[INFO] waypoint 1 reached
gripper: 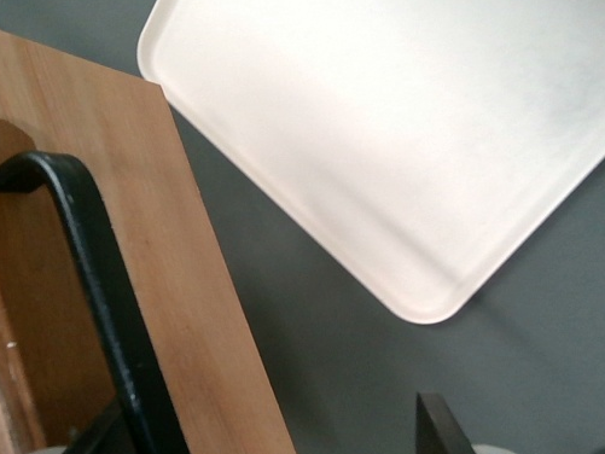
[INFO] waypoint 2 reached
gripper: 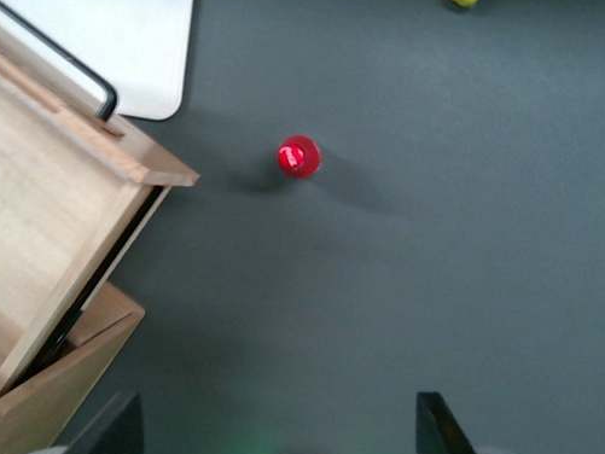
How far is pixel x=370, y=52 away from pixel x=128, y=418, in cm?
~62.1 centimeters.
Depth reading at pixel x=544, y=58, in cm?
~63.8 centimeters.
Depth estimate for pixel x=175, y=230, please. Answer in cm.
~70.5 centimeters.
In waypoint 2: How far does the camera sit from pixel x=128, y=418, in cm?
~12.9 centimeters.
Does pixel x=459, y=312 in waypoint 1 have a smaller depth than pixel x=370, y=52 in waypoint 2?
Yes.
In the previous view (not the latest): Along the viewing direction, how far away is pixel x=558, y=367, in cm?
~32.1 centimeters.
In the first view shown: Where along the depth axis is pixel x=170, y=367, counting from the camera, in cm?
~18.4 centimeters.
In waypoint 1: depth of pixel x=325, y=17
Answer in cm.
~38.0 centimeters.
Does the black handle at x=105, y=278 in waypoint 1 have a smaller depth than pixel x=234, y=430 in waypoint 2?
Yes.
